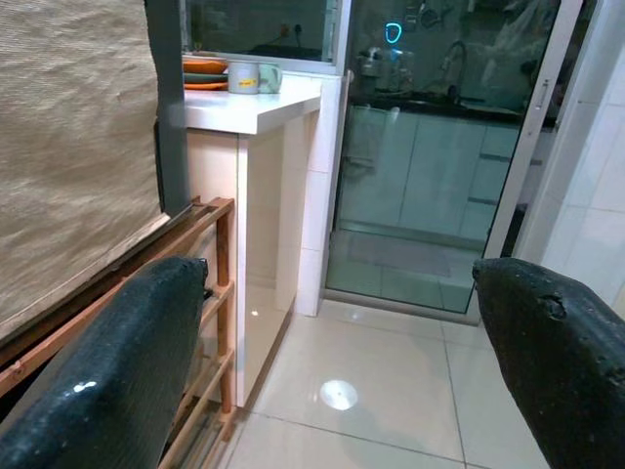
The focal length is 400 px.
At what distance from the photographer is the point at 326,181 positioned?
1162 millimetres

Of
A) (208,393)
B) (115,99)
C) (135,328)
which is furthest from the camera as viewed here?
(208,393)

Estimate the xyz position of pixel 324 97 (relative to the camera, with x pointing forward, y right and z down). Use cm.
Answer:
(109.0, 3.3, -37.5)

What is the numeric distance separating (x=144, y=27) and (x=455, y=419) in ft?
3.561

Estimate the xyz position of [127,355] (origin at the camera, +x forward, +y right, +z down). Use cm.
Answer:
(6.0, -2.9, 1.9)

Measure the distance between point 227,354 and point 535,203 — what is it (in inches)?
37.92

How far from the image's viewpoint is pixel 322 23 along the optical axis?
1057mm

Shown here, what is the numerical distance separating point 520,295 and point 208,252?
2.263 ft

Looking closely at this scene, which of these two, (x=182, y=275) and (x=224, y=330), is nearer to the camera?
(x=182, y=275)

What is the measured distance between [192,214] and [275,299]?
469mm

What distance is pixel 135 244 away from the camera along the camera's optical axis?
1.532ft

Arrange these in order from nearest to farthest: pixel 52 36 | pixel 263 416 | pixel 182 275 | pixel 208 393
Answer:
1. pixel 182 275
2. pixel 52 36
3. pixel 208 393
4. pixel 263 416

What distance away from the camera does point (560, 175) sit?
1.050 metres

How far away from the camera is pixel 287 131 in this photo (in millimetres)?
901

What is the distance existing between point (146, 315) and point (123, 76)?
1.360 feet

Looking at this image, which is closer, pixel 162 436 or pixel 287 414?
pixel 162 436

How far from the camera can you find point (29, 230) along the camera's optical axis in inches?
12.80

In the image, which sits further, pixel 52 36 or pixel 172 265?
pixel 52 36

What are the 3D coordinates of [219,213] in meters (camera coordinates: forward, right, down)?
(0.674, -0.163, -0.030)

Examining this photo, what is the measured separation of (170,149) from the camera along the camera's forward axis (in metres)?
0.522

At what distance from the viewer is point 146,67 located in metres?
0.437

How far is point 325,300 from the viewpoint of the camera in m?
1.434

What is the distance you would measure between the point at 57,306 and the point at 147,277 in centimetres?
36.2
